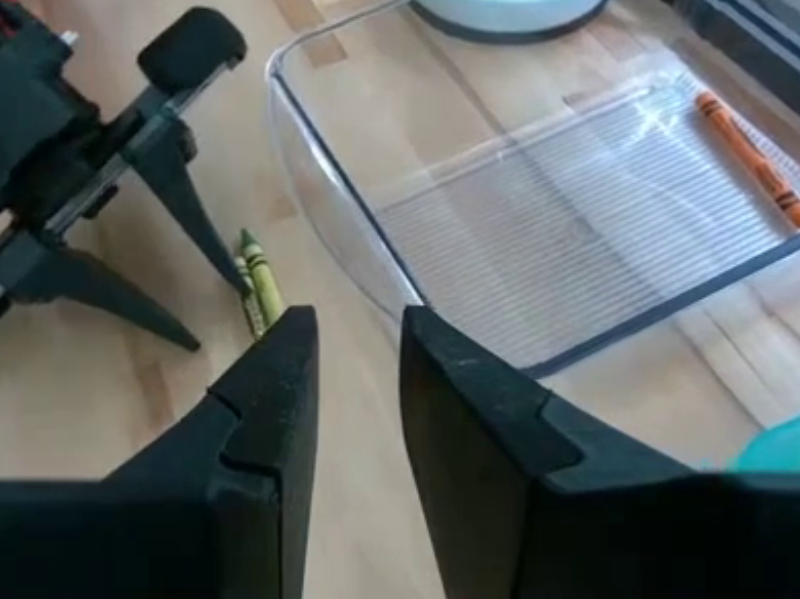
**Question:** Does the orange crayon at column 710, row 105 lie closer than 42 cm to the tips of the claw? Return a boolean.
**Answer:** true

